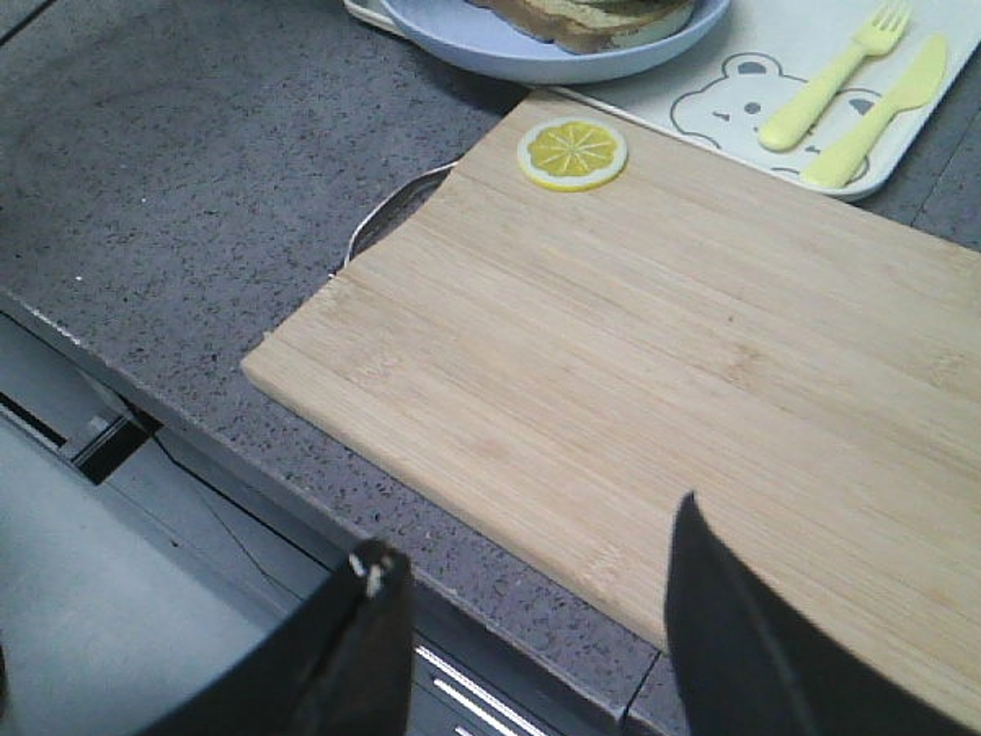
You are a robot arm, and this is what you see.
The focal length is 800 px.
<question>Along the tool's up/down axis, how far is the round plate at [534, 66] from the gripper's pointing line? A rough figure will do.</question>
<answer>Around 73mm up, I think.</answer>
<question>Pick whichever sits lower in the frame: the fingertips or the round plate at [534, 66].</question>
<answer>In the frame, the fingertips appear lower than the round plate at [534, 66].</answer>
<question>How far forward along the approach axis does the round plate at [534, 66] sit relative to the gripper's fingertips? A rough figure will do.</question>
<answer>Roughly 381mm ahead of the tips.</answer>
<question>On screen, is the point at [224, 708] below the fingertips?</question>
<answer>Yes.</answer>
